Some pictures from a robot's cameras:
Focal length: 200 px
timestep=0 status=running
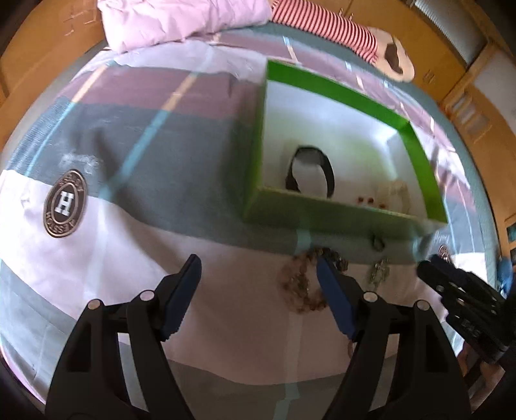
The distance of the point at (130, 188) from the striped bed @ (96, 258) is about 0.082 meters.
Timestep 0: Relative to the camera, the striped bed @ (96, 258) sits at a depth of 0.140 meters.
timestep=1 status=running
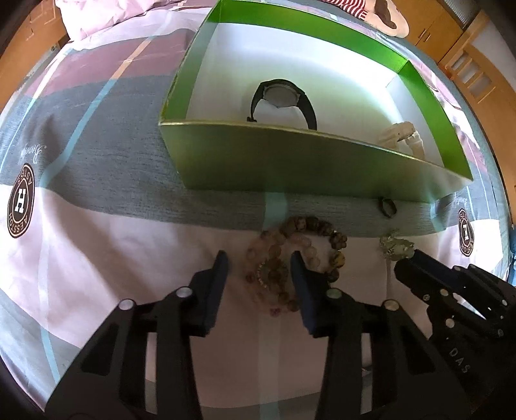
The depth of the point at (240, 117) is 0.159 meters.
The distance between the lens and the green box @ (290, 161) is 0.099 meters.
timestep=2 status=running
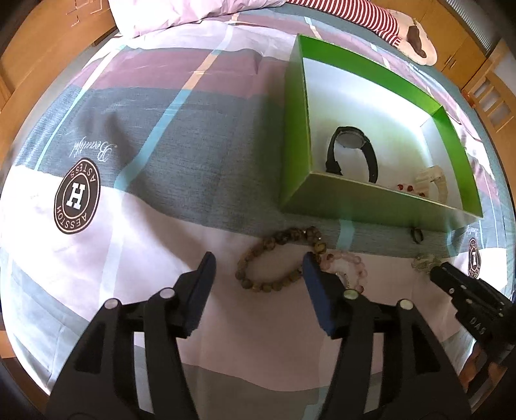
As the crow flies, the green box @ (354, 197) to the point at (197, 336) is 0.156 meters.
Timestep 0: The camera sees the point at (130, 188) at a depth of 0.177 meters.
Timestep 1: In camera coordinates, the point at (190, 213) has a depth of 0.128 meters.
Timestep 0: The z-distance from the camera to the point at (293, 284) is 0.179 meters.
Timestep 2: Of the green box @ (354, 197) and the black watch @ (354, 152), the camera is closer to the green box.
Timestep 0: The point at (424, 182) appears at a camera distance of 0.232 meters.
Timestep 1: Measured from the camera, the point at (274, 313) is 0.118 meters away.
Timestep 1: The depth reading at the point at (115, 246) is 0.111 meters.
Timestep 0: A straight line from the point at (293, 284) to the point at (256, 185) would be 0.106 meters long.
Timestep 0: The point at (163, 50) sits 0.302 meters from the camera.
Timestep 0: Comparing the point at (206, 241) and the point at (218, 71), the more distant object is the point at (218, 71).
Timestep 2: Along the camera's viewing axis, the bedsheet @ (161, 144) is 0.176 meters out.
